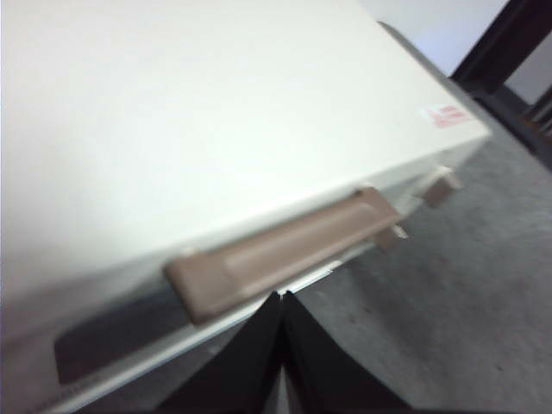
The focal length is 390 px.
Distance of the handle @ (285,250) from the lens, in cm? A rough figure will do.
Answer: 18
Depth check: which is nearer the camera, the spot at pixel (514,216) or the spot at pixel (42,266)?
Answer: spot at pixel (42,266)
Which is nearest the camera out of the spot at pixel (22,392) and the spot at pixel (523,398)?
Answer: spot at pixel (22,392)
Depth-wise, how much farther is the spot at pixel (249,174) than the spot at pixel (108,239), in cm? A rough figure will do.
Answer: 4
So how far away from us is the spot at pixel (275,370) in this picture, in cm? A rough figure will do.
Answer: 10
